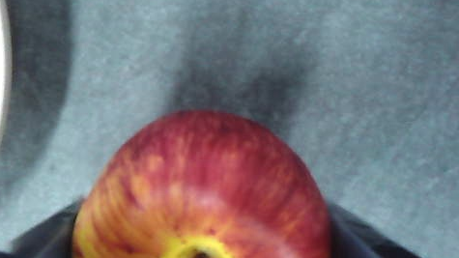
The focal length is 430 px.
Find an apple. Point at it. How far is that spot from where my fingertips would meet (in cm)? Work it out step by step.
Where the fingertips would meet: pixel (203, 211), depth ≈ 13.4 cm
Apple: pixel (201, 229), depth ≈ 9.8 cm
Ahead = object depth − fingertip depth = 9.8 − 13.4 = -3.6 cm
Right of the fingertips ≈ 0.0 cm
Down from the fingertips ≈ -0.3 cm
Total distance = √(ahead² + right² + down²) = √((-3.6)² + 0.0² + (-0.3)²) = 3.6 cm
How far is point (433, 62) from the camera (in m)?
0.155
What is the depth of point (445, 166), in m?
0.158
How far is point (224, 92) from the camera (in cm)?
16.2
